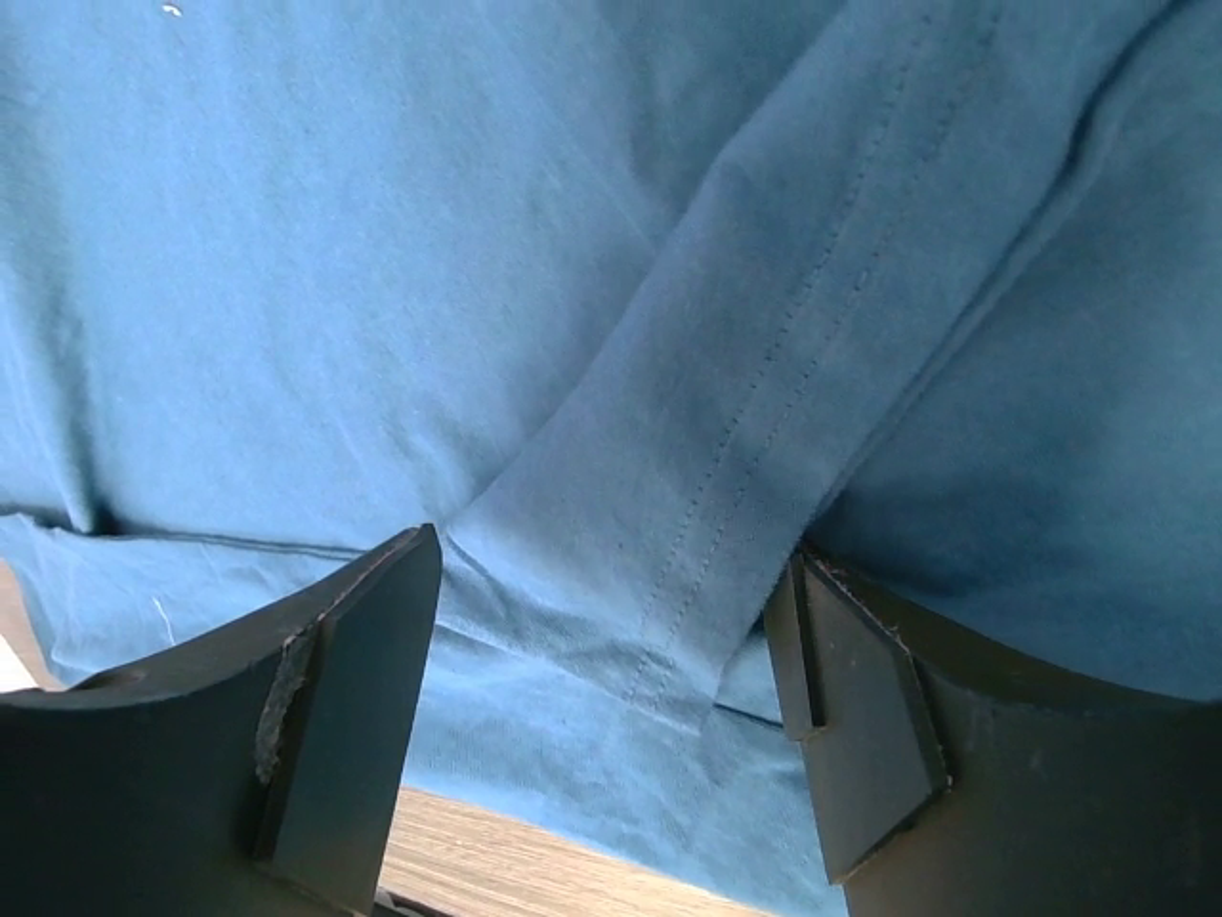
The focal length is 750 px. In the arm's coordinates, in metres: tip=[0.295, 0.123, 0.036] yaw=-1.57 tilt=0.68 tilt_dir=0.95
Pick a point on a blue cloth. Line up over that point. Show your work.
Blue cloth: at (634, 295)
Where the gripper would land: (615, 534)
Gap right in the picture ≈ -0.005 m (as if seen from straight overhead; perspective puts the point's pixel right of the landing spot)
Gap up in the picture ≈ 0.046 m
Picture right, in the arm's axes = (cos(yaw), sin(yaw)) = (cos(-1.57), sin(-1.57)) = (0.001, -1.000)
Picture up, in the arm's axes = (-sin(yaw), cos(yaw)) = (1.000, 0.001)
Move = gap right × picture right + gap up × picture up = -0.005 × (0.001, -1.000) + 0.046 × (1.000, 0.001) = (0.046, 0.005) m
Target = tip + move = (0.295, 0.123) + (0.046, 0.005) = (0.341, 0.128) m
Length of the move = √(0.046² + 0.005²) = 0.046 m
Lined up before moving (within 0.02 m)? 0.046 ≥ 0.02, so no
